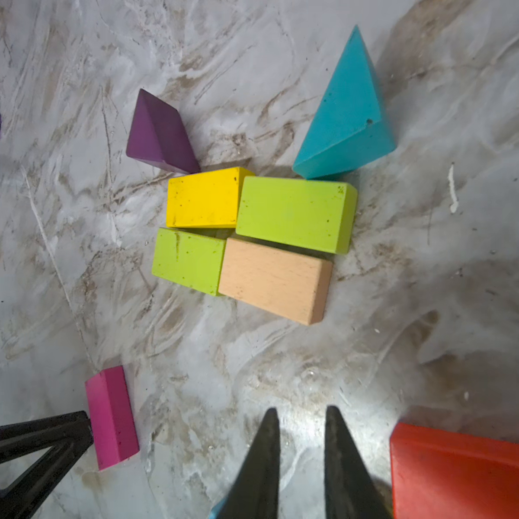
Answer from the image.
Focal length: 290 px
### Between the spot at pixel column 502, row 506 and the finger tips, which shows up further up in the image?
the finger tips

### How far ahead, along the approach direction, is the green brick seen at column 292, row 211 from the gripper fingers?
0.072 meters

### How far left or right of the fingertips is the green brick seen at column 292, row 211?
left 0.006 meters

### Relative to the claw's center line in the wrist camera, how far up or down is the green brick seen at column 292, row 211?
up 0.044 meters

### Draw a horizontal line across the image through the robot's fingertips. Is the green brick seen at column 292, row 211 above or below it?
above

